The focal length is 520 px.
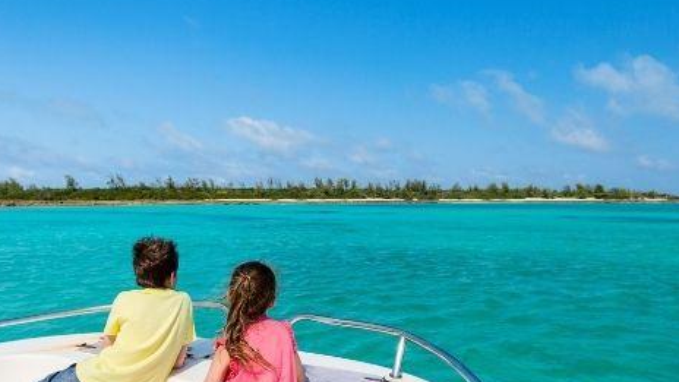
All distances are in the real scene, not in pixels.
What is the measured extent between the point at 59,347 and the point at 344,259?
1359 cm

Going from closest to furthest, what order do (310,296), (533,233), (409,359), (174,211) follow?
(409,359), (310,296), (533,233), (174,211)

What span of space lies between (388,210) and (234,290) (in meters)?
66.2

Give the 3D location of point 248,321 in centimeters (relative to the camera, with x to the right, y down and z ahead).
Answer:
(-41, 58, 226)

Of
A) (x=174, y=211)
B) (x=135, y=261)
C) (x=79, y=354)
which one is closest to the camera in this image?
(x=135, y=261)

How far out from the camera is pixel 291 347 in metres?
2.29

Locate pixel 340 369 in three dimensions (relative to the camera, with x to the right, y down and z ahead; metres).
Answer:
(0.00, 1.06, 3.04)

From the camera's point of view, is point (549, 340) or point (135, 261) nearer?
point (135, 261)

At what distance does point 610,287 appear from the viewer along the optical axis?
12201 mm

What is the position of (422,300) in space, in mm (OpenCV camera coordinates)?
(1612, 2193, 10416)

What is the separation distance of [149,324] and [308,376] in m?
0.92

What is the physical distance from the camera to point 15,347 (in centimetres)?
324

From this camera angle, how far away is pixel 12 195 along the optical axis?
7581cm

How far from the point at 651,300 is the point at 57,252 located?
737 inches

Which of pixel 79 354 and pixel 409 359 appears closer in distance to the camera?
pixel 79 354

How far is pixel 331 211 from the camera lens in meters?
60.3

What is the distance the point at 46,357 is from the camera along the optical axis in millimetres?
3059

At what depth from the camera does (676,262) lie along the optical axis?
1708 centimetres

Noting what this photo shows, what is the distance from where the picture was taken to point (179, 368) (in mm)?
2939

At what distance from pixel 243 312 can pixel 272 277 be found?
208 millimetres

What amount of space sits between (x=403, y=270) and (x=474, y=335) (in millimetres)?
6702

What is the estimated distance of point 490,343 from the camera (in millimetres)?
7494

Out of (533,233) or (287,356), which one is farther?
(533,233)
